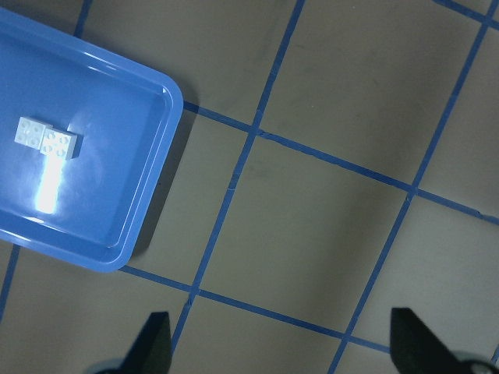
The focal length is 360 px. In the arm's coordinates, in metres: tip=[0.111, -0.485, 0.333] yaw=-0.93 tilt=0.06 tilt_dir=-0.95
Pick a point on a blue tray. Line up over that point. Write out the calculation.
Blue tray: at (76, 210)
Spot straight below the gripper: (246, 202)
Offset right in the picture ≈ -0.225 m
Offset up in the picture ≈ -0.004 m
Picture right, in the arm's axes = (cos(yaw), sin(yaw)) = (cos(-0.93), sin(-0.93)) = (0.598, -0.802)
Picture up, in the arm's axes = (-sin(yaw), cos(yaw)) = (0.802, 0.598)
Move = offset right × picture right + offset up × picture up = -0.225 × (0.598, -0.802) + (-0.004) × (0.802, 0.598) = (-0.138, 0.178) m
Target = tip + move = (0.111, -0.485) + (-0.138, 0.178) = (-0.027, -0.307) m
Distance to move = √((-0.138)² + 0.178²) = 0.225 m
Lined up to begin with (within 0.02 m)? 0.225 ≥ 0.02, so no
